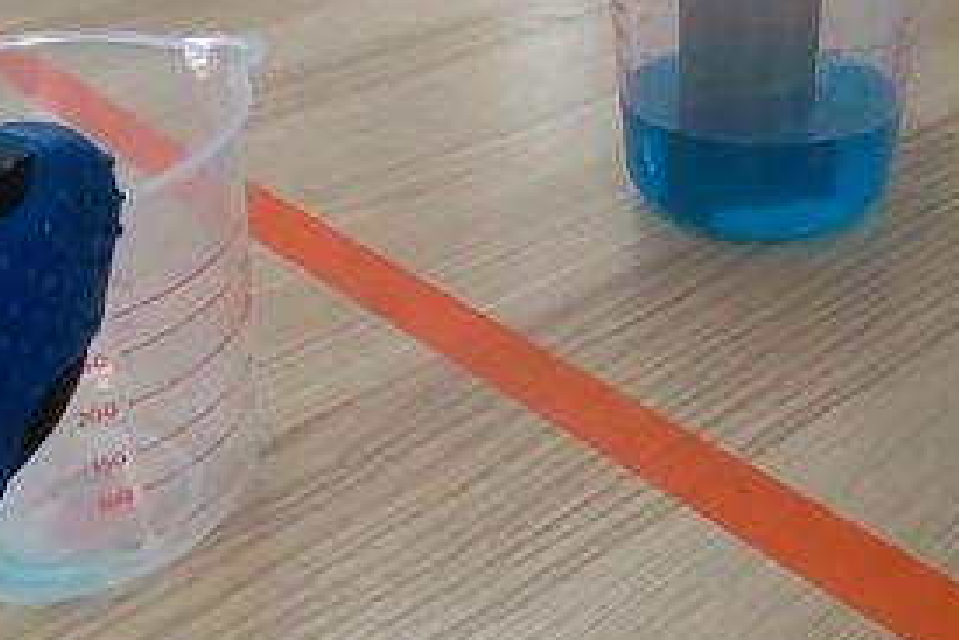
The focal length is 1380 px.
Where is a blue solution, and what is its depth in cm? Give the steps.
Pixel: (803, 176)
Edges: (627, 147), (893, 152)
Apparent size = sqrt((893 - 627)^2 + (152 - 147)^2) = 266 px
Actual size: about 7.3 cm
Depth = focal length * actual size / apparent size = 1380 * 7.3 / 266 = 37.9 cm
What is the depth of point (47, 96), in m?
0.284
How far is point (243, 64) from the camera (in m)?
0.265
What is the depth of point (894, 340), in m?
0.338
